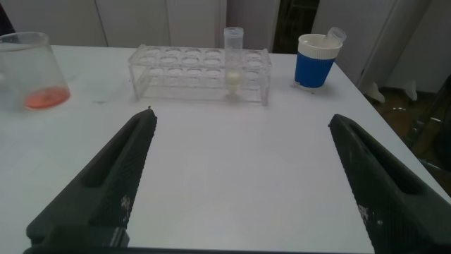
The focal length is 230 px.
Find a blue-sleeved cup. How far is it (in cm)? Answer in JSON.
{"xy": [318, 49], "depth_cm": 39.5}
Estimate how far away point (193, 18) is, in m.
1.121
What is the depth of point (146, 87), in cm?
42.0
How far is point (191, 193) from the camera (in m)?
0.269
